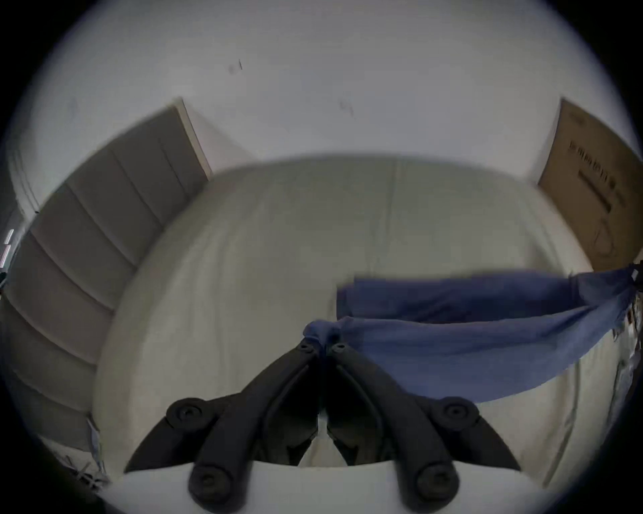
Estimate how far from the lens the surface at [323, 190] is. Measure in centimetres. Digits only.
40.9
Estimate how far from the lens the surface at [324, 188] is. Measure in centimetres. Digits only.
41.4
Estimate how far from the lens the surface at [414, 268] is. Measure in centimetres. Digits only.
25.7
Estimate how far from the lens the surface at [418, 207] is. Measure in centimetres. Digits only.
34.1
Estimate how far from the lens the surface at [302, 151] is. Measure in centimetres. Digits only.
59.5
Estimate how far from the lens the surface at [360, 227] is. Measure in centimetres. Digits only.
32.3
